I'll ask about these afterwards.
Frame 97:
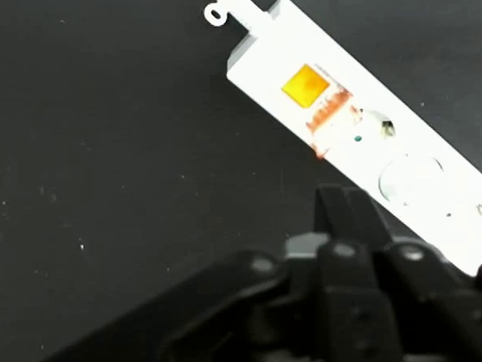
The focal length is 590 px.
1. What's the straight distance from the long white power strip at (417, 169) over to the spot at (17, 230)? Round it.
Straight line: 29 cm.
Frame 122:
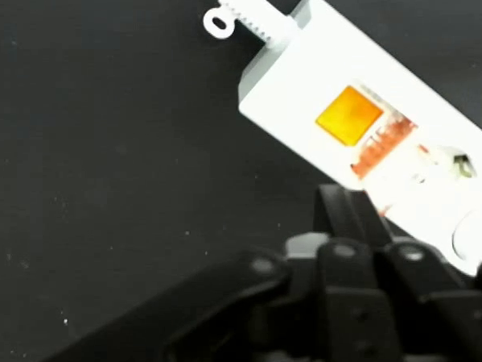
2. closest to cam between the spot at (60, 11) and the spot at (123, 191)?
The spot at (60, 11) is the nearer one.
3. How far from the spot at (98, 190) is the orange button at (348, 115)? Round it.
14 cm or so.
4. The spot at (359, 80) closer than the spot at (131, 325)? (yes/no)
No.
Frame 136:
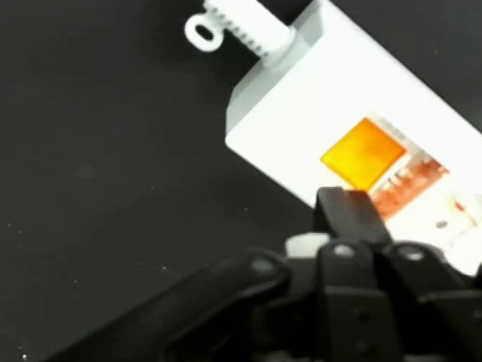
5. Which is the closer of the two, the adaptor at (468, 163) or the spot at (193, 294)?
That's the spot at (193, 294).
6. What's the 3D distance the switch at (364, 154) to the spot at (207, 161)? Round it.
About 7 cm.
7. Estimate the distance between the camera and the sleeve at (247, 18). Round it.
Maybe 18 cm.
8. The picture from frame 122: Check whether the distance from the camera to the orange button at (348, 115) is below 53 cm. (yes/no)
Yes.
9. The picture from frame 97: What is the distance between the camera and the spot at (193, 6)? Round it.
Roughly 35 cm.
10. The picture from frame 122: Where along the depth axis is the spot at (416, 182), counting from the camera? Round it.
That's 25 cm.
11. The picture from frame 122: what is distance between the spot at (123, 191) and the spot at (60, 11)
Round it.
Around 10 cm, point to point.
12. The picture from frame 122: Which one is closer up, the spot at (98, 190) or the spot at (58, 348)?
Going with the spot at (98, 190).
